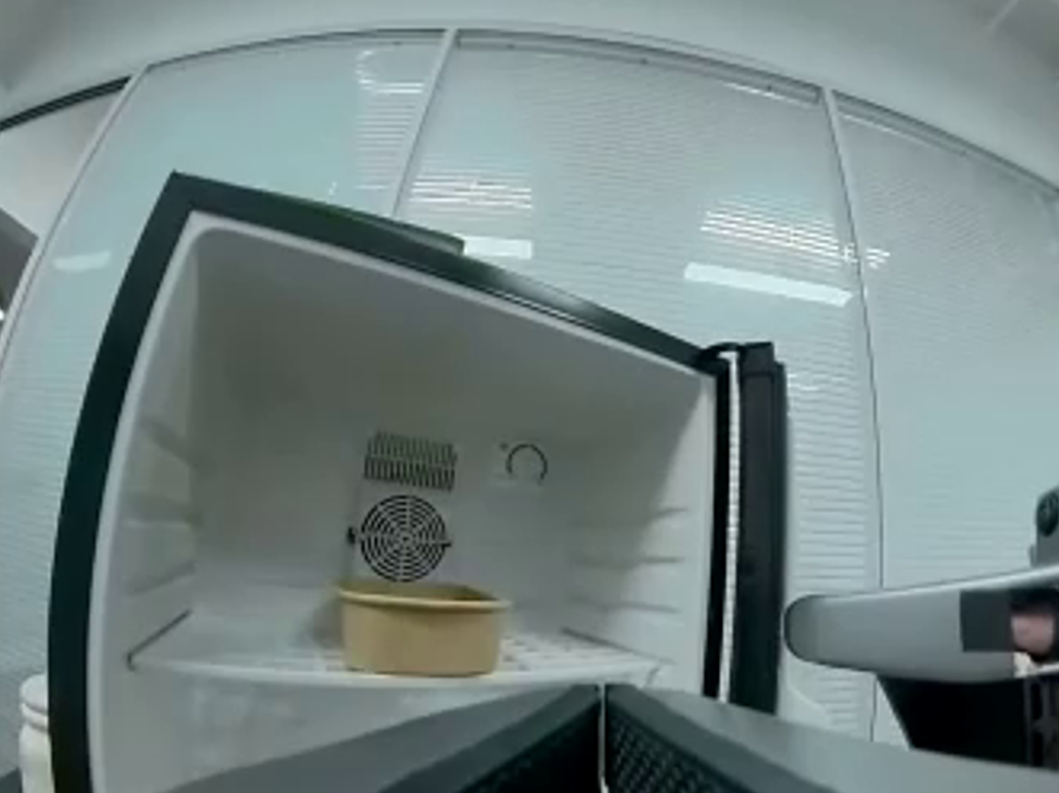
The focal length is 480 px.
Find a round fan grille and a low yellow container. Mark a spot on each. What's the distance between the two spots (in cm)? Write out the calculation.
Round fan grille: at (401, 538), depth ≈ 42.6 cm
Low yellow container: at (395, 628), depth ≈ 26.9 cm
Offset across the image ≈ 6.4 cm
Depth offset = 42.6 - 26.9 = 15.7 cm
Straight-line distance = √(offset across the image² + depth offset²) = √(6.4² + 15.7²) = 17.0 cm
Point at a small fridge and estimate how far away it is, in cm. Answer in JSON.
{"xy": [321, 401], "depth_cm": 41.1}
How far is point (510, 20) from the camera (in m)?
1.066
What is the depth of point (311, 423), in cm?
40.6
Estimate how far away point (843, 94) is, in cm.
113.8
